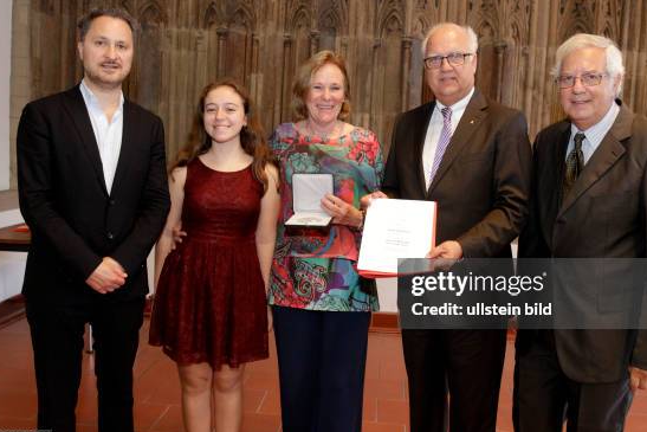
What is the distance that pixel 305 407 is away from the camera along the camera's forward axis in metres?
3.07

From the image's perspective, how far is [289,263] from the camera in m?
2.99

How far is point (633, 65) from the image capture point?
5.93 meters

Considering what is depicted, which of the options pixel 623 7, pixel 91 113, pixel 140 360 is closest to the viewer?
pixel 91 113

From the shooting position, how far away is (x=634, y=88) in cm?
596

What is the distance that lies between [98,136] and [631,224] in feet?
6.57

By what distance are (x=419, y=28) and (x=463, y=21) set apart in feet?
1.25

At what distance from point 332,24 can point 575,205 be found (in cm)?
410

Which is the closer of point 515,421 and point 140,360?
point 515,421

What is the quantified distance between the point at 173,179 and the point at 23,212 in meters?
0.62

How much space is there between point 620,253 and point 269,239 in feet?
4.71

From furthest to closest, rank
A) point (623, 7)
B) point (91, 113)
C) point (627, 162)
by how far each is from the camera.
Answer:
point (623, 7) > point (91, 113) > point (627, 162)

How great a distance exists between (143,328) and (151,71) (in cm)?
223

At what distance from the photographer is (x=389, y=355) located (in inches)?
211

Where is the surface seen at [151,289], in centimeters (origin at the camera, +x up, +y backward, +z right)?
(-68, -643, -159)

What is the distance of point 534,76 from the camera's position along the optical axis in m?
6.03

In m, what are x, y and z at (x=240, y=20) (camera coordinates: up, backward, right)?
(1.71, -6.07, -0.72)

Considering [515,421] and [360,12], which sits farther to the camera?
[360,12]

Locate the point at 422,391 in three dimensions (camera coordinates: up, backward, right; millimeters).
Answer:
(-721, -2850, 409)

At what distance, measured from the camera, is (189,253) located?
9.67ft

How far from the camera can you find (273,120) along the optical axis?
615cm

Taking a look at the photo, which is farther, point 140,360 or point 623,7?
point 623,7

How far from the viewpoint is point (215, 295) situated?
9.62 feet
